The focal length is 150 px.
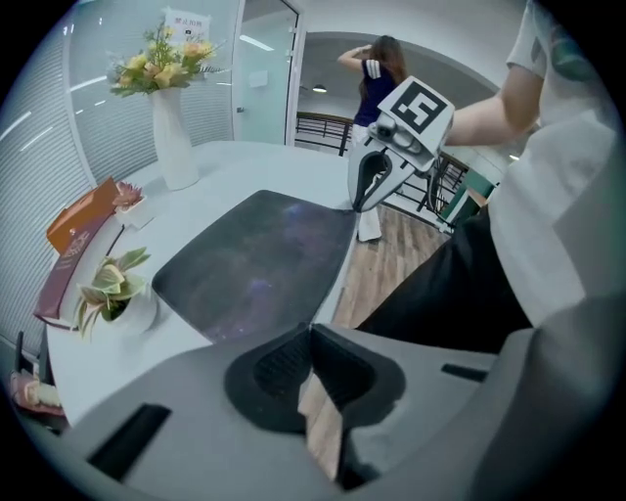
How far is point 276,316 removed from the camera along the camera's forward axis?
0.131m

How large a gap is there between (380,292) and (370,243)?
20.96 inches

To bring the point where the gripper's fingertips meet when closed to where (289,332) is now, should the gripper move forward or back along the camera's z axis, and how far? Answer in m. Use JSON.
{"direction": "back", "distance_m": 0.018}

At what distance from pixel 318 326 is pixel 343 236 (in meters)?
0.148

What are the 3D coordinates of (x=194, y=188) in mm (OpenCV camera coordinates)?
(-285, -151, 287)

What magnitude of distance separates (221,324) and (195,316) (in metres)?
0.030

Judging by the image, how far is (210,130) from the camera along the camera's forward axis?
2.707 feet

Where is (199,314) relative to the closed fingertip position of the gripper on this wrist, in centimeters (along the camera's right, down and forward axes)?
(-11.8, 1.0, 0.7)

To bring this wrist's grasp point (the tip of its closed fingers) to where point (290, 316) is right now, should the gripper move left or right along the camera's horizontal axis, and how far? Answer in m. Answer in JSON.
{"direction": "left", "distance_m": 0.028}

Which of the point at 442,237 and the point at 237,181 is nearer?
the point at 237,181

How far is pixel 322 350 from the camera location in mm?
87

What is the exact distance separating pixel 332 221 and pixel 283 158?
1.305ft

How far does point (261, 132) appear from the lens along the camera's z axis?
5.770ft

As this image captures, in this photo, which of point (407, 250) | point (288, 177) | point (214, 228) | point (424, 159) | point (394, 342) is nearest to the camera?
point (394, 342)

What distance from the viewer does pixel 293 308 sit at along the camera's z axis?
0.139 meters

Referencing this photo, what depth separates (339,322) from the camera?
2.844ft

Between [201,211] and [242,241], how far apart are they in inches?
4.98

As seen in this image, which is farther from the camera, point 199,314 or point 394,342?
point 199,314

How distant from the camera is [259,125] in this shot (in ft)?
5.517

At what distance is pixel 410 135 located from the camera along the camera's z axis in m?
0.139

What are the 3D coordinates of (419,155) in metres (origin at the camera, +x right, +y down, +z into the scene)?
(0.143, -0.127, 0.150)

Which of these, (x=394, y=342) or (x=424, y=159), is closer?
(x=394, y=342)

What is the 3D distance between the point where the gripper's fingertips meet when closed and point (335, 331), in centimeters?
1.9

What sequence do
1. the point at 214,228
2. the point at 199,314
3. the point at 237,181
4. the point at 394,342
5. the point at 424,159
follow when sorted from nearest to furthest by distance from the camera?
the point at 394,342 < the point at 199,314 < the point at 424,159 < the point at 214,228 < the point at 237,181

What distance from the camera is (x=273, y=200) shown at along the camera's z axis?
10.49 inches

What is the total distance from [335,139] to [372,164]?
7.774 feet

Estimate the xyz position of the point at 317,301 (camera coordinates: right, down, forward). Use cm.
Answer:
(0.6, 5.3, 14.7)
